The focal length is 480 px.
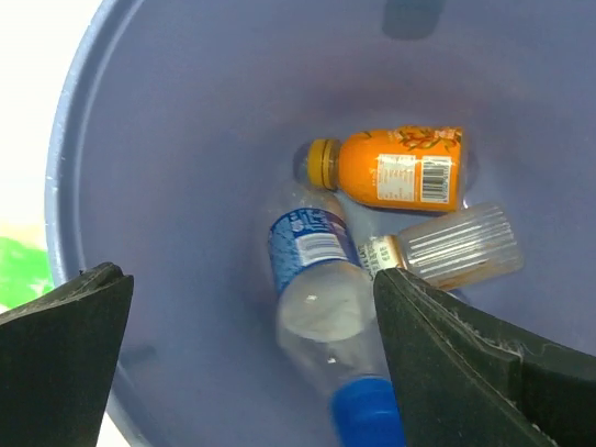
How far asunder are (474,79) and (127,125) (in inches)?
7.89

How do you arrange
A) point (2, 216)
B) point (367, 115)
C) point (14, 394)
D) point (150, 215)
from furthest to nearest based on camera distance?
1. point (2, 216)
2. point (367, 115)
3. point (150, 215)
4. point (14, 394)

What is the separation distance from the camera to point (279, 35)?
0.236 meters

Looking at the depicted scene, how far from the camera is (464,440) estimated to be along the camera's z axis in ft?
0.295

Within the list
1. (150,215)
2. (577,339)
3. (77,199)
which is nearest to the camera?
(77,199)

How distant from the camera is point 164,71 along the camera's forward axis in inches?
7.59

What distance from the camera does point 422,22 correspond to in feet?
0.836

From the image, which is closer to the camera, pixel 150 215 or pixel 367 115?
pixel 150 215

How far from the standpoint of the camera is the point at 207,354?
0.209m

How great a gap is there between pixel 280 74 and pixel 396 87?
0.296 feet

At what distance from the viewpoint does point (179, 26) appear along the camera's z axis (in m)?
0.186

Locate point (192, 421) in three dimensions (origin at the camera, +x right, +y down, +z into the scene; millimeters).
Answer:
(-37, 70, 167)

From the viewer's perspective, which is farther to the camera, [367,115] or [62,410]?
[367,115]

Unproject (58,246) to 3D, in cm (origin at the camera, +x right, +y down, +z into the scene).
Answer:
(-8.0, 0.8, 15.4)

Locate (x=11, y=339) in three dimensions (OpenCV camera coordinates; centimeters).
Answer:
(-5.2, 2.1, 8.2)

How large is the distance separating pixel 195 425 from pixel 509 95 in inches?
9.25

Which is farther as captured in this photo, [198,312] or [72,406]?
[198,312]

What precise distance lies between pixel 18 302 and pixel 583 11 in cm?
44.2

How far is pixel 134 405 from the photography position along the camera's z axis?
0.488 feet

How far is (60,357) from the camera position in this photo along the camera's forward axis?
0.096 metres

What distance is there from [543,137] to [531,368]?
0.762ft

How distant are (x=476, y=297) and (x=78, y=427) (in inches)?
10.86

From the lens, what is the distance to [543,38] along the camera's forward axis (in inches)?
8.99
